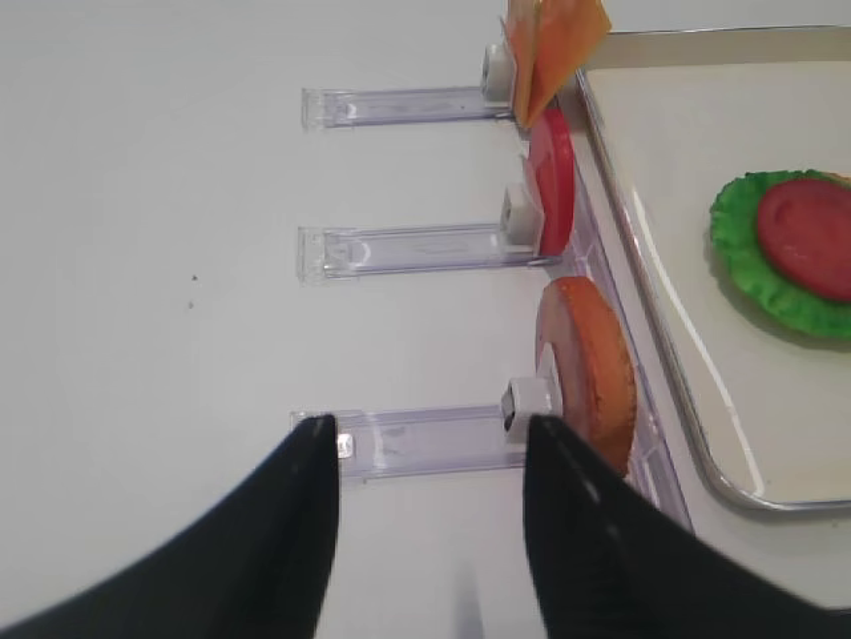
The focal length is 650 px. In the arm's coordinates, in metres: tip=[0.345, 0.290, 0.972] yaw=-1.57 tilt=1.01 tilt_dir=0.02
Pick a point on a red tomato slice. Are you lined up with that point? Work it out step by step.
Red tomato slice: pixel (805, 213)
Where the gripper would land if lowered vertically: (442, 630)
Offset right in the image ≈ 0.213 m
Offset up in the image ≈ 0.209 m
Image right, in the arm's axes = (cos(yaw), sin(yaw)) = (cos(-1.57), sin(-1.57)) = (0.001, -1.000)
Image up, in the arm's axes = (-sin(yaw), cos(yaw)) = (1.000, 0.001)
Move = offset right · image right + offset up · image up = 0.213 · (0.001, -1.000) + 0.209 · (1.000, 0.001) = (0.209, -0.213) m
Target = tip + move = (0.345, 0.290) + (0.209, -0.213) = (0.554, 0.077) m
Length of the move = √(0.209² + (-0.213)²) = 0.298 m
Lined up (within 0.02 m)? 0.298 ≥ 0.02, so no
